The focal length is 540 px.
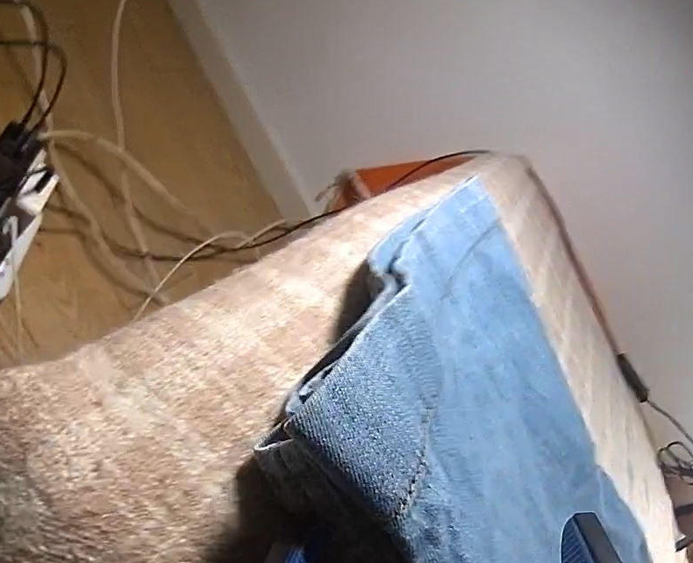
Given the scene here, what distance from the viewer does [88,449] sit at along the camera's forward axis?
0.280 feet

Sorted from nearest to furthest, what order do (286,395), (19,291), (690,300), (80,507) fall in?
1. (80,507)
2. (286,395)
3. (19,291)
4. (690,300)

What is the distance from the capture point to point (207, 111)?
646mm

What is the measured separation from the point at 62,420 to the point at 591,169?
0.574m

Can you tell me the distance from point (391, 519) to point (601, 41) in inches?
22.05

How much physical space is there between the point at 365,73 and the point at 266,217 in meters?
0.211

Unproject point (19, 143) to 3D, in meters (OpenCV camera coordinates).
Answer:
(-0.230, -0.106, 0.323)

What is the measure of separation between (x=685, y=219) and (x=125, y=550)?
0.606 meters

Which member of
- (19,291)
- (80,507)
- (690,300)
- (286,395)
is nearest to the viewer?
(80,507)

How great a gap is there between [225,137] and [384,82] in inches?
8.04

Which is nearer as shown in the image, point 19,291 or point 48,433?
point 48,433

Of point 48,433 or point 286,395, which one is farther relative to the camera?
point 286,395

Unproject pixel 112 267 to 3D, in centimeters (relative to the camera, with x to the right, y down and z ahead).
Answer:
(-20.5, -2.0, 44.7)

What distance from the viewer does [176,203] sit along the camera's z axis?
21.47 inches

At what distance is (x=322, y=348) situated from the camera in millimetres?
142

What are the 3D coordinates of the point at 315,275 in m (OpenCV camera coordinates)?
(-0.010, -0.002, 0.167)

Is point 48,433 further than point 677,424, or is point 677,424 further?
point 677,424

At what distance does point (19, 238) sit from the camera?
0.330m

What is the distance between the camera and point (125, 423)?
0.094 meters

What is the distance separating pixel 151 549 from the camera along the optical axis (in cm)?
8.3

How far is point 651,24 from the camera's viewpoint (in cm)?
46.4

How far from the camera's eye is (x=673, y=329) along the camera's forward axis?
555 mm

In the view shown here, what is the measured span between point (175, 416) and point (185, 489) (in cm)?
1.5
